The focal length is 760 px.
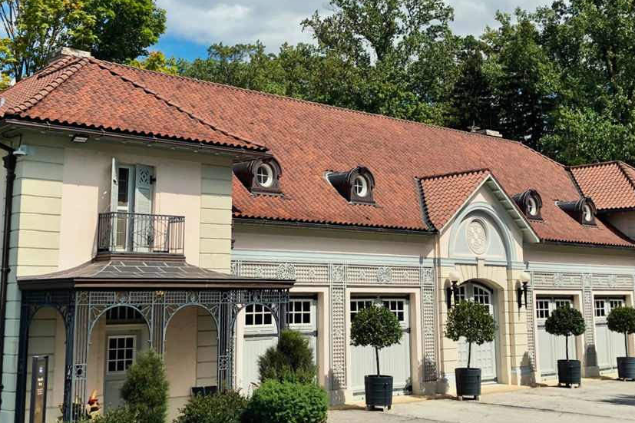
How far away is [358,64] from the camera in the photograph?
42.0 meters

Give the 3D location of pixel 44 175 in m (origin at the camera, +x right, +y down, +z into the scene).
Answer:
(-5.00, -0.66, 13.76)

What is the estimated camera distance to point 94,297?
41.5ft

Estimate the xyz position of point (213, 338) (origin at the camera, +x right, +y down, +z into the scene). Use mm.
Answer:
(-2130, 2615, 15540)

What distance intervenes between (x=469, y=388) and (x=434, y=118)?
63.3 ft

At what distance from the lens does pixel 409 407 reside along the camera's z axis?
61.8ft

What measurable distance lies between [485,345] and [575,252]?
210 inches

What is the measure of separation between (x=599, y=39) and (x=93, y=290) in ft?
102

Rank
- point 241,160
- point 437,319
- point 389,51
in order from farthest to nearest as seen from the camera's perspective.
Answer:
point 389,51 > point 437,319 > point 241,160

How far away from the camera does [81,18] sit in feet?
90.6

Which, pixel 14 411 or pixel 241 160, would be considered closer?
pixel 14 411

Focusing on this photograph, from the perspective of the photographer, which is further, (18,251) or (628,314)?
(628,314)

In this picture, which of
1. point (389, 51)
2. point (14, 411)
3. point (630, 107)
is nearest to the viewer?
point (14, 411)

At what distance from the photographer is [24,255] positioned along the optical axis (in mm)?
13394

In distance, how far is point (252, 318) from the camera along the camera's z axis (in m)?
17.9

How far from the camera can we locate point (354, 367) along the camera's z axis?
19.7 m

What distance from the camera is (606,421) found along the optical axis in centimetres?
1694

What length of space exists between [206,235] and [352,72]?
2427 centimetres

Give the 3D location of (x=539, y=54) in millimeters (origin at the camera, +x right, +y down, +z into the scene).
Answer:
(11407, -8064, 39224)

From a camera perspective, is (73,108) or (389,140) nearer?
(73,108)

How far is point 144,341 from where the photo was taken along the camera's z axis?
15236mm

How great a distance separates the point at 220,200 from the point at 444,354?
8.86 m

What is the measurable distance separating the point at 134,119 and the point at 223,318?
4.34 m
